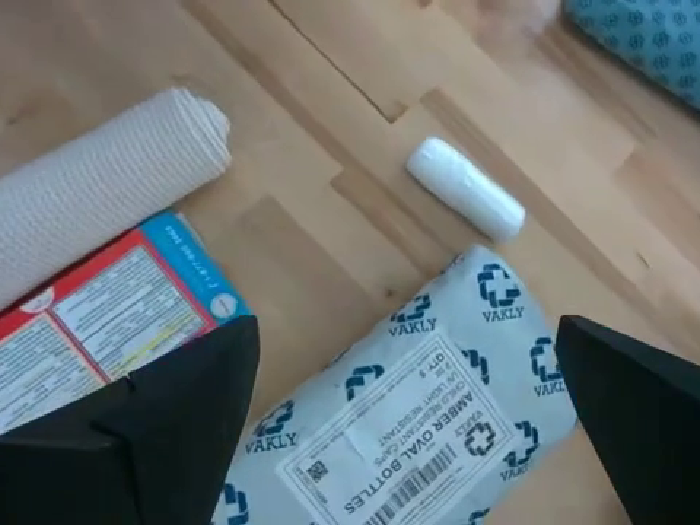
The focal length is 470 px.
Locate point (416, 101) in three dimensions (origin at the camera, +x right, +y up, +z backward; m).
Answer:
(0.043, 0.104, -0.305)

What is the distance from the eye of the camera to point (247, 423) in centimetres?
26.2

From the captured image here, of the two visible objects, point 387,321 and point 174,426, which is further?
point 387,321

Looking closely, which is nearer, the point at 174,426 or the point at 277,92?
the point at 174,426

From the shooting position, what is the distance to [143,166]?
0.766ft

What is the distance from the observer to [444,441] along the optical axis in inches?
8.84

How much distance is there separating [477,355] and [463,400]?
0.023 m

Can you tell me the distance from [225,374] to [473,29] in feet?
1.021

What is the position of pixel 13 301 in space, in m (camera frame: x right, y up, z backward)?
(-0.158, -0.018, -0.230)

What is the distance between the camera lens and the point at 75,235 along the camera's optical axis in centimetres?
22.3

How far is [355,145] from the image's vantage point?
0.295 m

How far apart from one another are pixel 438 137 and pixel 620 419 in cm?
24.6

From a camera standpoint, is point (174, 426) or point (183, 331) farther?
point (183, 331)

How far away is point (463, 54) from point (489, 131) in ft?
0.184

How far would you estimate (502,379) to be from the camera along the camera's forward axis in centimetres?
22.9

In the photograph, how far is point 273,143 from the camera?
11.37 inches

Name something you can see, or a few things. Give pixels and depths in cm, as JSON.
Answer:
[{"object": "grey printed pack", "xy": [401, 416], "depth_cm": 22.2}]

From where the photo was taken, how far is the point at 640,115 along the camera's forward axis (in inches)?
12.85
